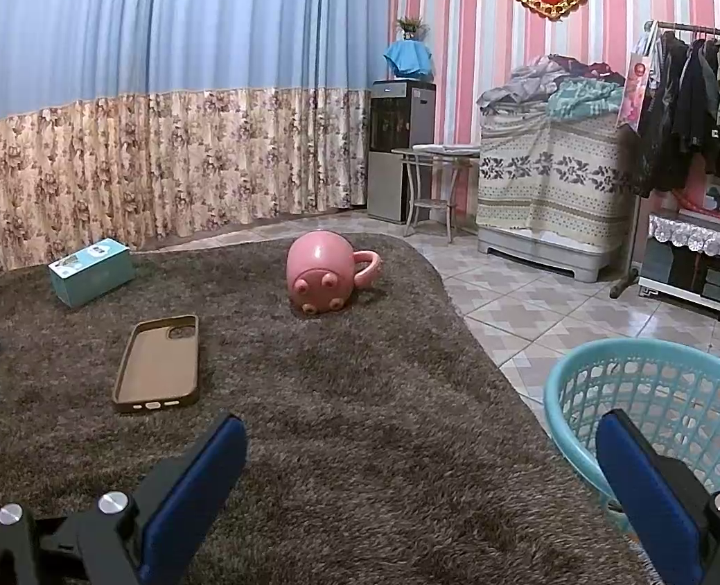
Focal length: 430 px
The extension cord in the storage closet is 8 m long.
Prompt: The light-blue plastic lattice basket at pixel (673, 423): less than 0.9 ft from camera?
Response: no

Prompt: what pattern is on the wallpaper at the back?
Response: It has vertical stripes in pink, red, white and pale blue.

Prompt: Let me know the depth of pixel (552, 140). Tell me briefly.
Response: Maybe 6.0 ft.

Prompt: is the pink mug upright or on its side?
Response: It's lying on its side.

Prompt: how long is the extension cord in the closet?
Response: 8 m

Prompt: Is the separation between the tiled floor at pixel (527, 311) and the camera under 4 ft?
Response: no

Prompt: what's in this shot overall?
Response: A gripper over a fuzzy brown surface with a phone case, a pink mug and a small blue box, in a room with curtains, a basket and hanging clothes.

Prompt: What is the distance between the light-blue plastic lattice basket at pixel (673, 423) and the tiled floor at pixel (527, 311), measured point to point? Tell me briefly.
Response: Around 4.3 ft.

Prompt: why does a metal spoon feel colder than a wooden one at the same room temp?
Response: Metal conducts heat away from your hand faster than wood does.

